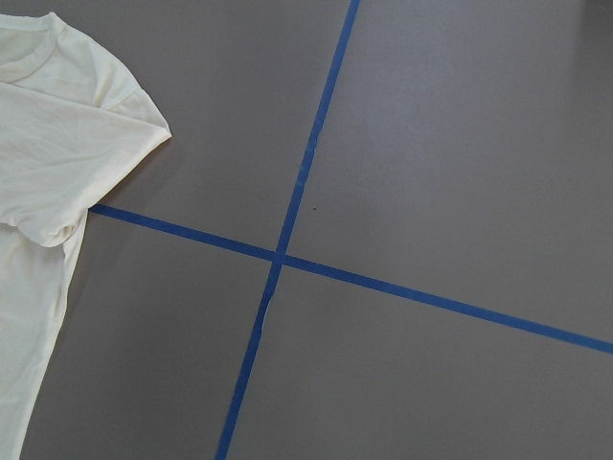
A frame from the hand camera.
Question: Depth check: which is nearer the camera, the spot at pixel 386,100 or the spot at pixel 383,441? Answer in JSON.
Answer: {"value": "spot at pixel 383,441"}

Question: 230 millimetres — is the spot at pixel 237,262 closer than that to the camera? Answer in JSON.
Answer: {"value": false}

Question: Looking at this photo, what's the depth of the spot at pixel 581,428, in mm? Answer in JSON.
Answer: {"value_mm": 411}

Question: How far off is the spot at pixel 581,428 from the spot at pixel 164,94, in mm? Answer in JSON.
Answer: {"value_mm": 522}

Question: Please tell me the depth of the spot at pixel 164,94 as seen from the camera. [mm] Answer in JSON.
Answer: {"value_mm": 460}

